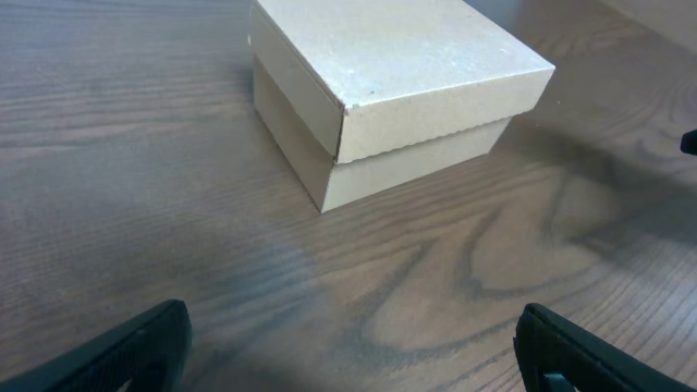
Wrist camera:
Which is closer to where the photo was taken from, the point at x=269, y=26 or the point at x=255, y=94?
Looks like the point at x=269, y=26.
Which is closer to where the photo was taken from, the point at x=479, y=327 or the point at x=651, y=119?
Looks like the point at x=479, y=327.
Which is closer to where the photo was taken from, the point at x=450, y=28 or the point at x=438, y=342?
Looks like the point at x=438, y=342.
